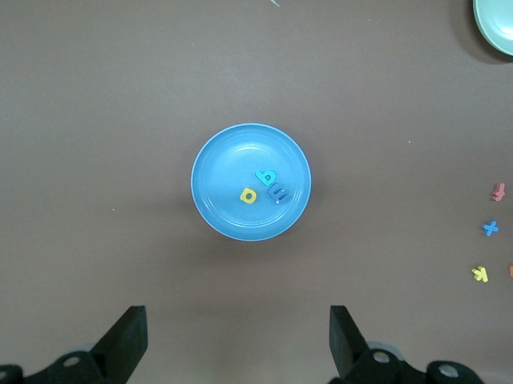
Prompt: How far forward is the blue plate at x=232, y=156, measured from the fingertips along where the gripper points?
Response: Around 14 inches.

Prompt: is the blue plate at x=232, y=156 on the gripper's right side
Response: No.

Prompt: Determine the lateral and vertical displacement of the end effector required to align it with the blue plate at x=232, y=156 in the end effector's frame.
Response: 1 inch to the left, 4 inches up.

